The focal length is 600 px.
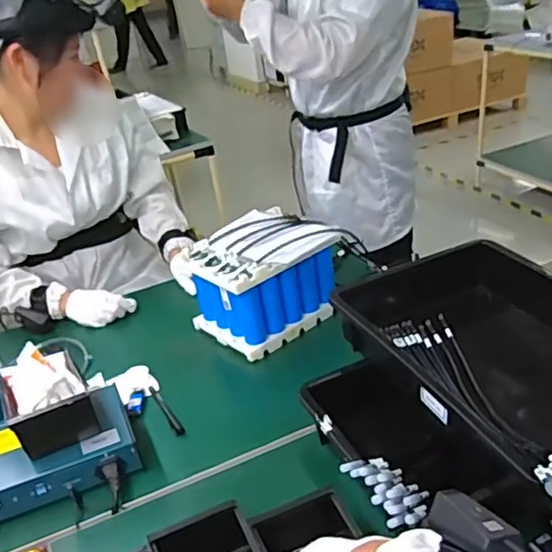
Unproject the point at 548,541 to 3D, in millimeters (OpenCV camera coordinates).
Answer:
(289, 280, 589)

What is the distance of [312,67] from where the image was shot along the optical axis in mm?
1365

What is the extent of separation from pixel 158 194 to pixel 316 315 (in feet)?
1.668

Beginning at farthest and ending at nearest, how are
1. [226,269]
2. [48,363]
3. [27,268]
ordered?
[27,268] → [226,269] → [48,363]

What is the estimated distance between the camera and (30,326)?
1.174 meters

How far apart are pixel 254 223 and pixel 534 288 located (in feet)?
1.592

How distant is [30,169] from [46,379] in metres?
0.492

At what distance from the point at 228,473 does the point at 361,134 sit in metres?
1.036

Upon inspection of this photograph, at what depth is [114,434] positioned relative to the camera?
0.794 meters

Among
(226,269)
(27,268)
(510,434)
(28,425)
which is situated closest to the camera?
(510,434)

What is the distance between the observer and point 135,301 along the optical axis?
3.955 feet

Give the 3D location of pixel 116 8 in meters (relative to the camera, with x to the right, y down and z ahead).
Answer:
(-0.281, -0.466, 1.166)

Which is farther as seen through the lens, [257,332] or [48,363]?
[257,332]

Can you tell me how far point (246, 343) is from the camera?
1.013 m

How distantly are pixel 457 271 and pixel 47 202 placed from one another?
770 millimetres

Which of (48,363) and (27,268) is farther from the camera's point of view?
(27,268)

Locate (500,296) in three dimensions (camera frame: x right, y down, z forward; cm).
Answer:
(34.6, 3.3, 91.5)

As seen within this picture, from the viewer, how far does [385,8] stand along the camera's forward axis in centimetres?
135.0

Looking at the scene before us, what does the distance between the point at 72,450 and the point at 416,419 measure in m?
0.458

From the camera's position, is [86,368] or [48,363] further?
[86,368]

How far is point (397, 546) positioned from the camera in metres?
0.444

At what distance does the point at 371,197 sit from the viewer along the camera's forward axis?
1.595 metres

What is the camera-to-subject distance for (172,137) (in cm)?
216.2
